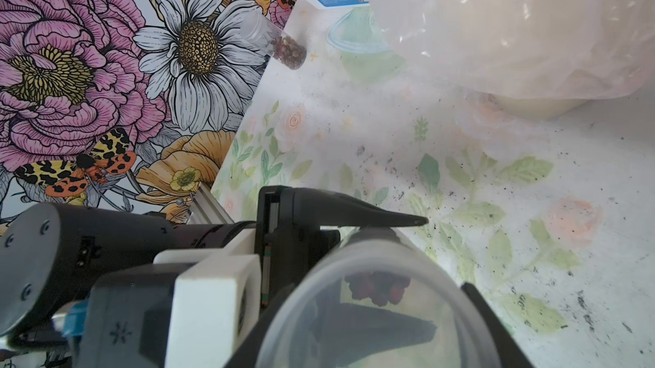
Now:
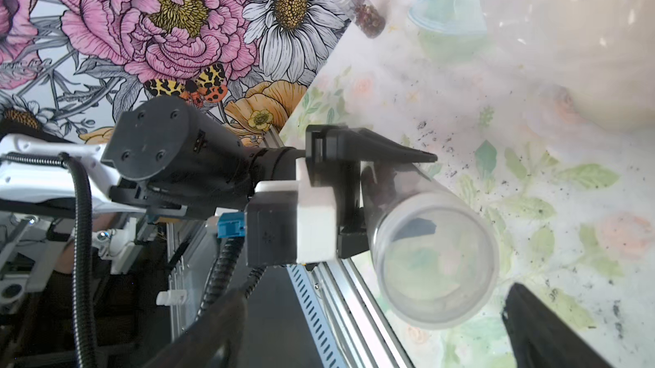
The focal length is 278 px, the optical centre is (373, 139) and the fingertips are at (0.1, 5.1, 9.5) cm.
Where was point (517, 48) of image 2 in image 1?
[424, 62]
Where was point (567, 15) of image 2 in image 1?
[462, 19]
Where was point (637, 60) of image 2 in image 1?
[541, 55]
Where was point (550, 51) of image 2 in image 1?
[456, 60]
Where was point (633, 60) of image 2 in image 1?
[538, 56]
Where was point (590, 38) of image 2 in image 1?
[491, 40]
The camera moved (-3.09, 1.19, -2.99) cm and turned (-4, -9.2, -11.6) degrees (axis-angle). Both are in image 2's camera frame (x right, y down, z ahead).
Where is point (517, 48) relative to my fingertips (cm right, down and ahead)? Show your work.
Match in image 1: (424, 62)
Lens distortion: small
Corrected for the turn = (424, 62) rotated by (4, 9.2, 11.6) degrees = (491, 54)
Disparity in x = 491 - 517 = -26 px
Pixels from centre = 491 - 373 = 118 px
Depth = (focal length * move right - pixels from centre * move ahead) / disparity = (278 * (-3.09) - 118 * (-2.99)) / (-26) = (-859.02 - (-352.82)) / (-26) = -506.2 / (-26) = 19.5 cm
Right of the camera: about 10.1 cm
Down from the camera: about -6.0 cm
From the fingertips = (right, down, depth) - fingertips = (10.1, -6.0, 19.5) - (0.1, 5.1, 9.5) = (10.0, -11.1, 10.0) cm
If I closed now, would that point be between the fingertips? no
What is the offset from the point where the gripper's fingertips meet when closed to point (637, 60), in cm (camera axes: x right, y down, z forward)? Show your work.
Match in image 1: (541, 55)
Lens distortion: small
Corrected for the turn = (541, 55) rotated by (4, 9.2, 11.6) degrees = (632, 67)
Disparity in y = 67 - 60 = 7 px, too small to triangulate
Depth by eye: about 14.8 cm
Right of the camera: about 14.1 cm
Down from the camera: about -4.0 cm
From the fingertips = (right, down, depth) - fingertips = (14.1, -4.0, 14.8) - (0.1, 5.1, 9.5) = (14.0, -9.1, 5.3) cm
If I closed now, would that point be between the fingertips? no
